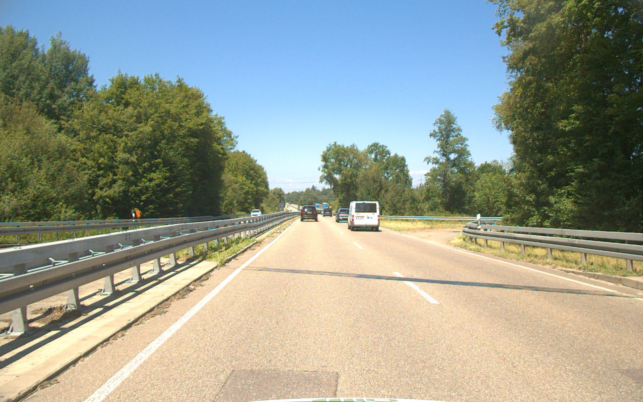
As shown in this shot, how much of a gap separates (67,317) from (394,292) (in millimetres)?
5309

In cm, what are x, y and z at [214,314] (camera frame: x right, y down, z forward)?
(-157, 157, 760)

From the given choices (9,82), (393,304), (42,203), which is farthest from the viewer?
(9,82)

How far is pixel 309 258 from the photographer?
1603 cm

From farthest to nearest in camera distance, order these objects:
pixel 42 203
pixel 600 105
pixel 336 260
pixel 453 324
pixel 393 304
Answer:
pixel 42 203, pixel 600 105, pixel 336 260, pixel 393 304, pixel 453 324

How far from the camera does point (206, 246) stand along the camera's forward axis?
16.6 m

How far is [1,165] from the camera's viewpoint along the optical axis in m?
32.1

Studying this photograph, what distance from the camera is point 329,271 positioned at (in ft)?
41.6

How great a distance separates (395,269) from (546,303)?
4926 millimetres

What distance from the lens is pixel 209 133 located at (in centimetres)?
6661

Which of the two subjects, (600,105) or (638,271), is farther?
(600,105)

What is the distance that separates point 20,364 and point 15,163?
32334 millimetres

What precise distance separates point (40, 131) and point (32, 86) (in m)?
14.4

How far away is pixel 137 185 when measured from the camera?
56.6 m

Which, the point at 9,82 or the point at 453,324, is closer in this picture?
the point at 453,324

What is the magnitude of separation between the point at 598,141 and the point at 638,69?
7.75ft

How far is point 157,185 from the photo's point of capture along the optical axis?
61991mm

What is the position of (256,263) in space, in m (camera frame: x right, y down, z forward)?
(-1.88, 1.68, 14.40)

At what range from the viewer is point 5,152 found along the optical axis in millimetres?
32456

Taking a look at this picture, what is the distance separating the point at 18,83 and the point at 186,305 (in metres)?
56.7

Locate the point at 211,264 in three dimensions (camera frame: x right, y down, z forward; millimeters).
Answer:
(-2841, 1570, 13369)

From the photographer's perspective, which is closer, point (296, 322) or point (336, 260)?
point (296, 322)

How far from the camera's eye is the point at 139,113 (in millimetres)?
61985
